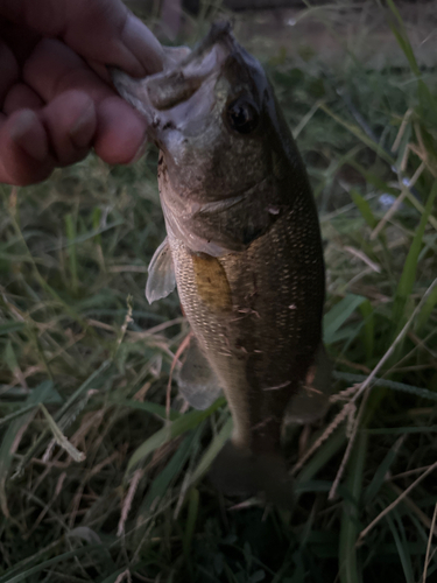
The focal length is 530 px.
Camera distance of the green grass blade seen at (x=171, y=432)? 246 mm
